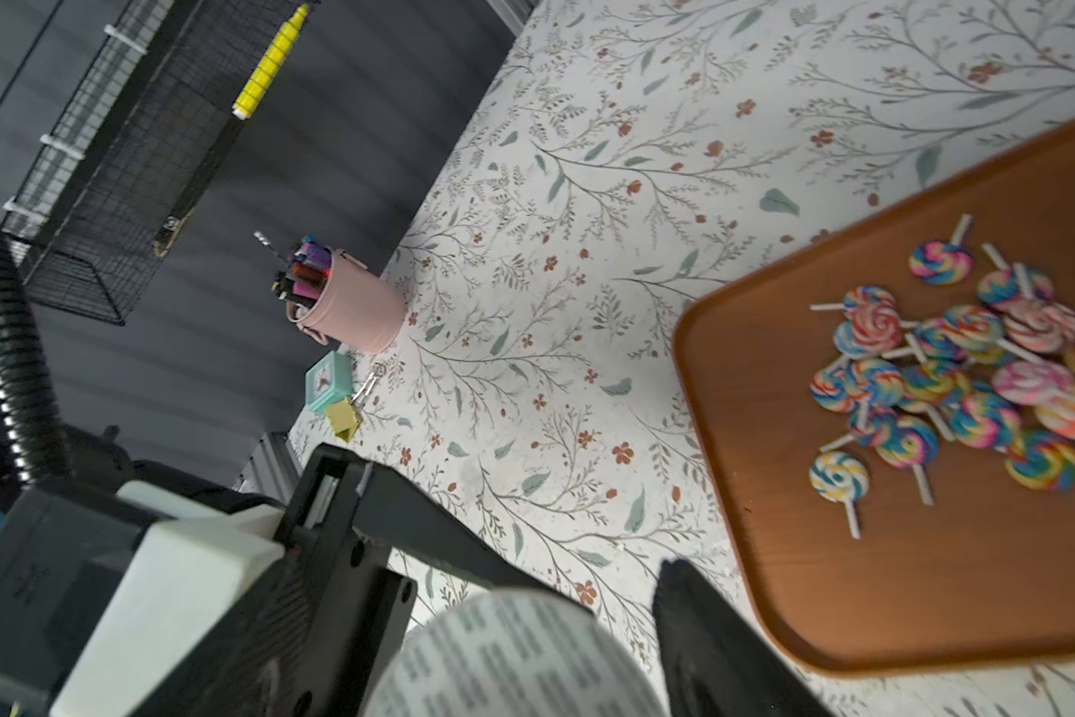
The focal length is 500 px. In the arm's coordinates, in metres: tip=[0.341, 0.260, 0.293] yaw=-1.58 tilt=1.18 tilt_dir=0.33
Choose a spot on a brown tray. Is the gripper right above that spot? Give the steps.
Brown tray: at (1010, 575)
Where the gripper would land: (808, 644)
Offset right in the picture ≈ 0.092 m
Offset up in the picture ≈ 0.024 m
Picture right, in the arm's axes = (cos(yaw), sin(yaw)) = (cos(-1.58), sin(-1.58)) = (-0.009, -1.000)
Picture up, in the arm's axes = (-sin(yaw), cos(yaw)) = (1.000, -0.009)
Move = offset right * picture right + offset up * picture up = 0.092 * (-0.009, -1.000) + 0.024 * (1.000, -0.009) = (0.023, -0.092) m
New position = tip + move = (0.341, 0.260) + (0.023, -0.092) = (0.364, 0.168) m
Distance to move = sqrt(0.023^2 + (-0.092)^2) = 0.095 m
Lined up (within 0.02 m)? 0.095 >= 0.02, so no
